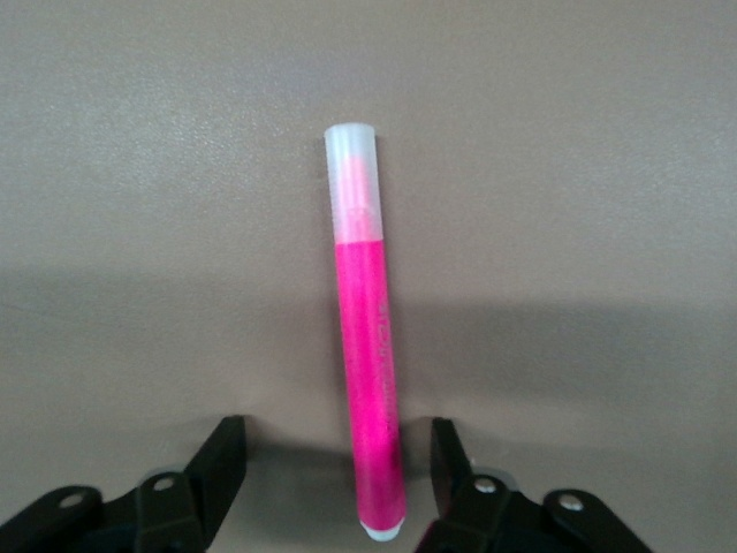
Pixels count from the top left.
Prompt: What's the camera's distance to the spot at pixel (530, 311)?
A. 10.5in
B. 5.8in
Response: B

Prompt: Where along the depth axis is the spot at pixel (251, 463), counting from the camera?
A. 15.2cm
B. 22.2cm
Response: A

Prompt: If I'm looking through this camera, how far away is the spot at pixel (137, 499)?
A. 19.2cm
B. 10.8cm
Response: B

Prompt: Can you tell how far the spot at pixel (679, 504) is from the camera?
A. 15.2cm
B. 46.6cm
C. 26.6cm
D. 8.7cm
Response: A

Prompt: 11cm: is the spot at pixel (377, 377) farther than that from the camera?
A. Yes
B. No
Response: A

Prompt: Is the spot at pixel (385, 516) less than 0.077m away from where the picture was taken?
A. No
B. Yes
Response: A

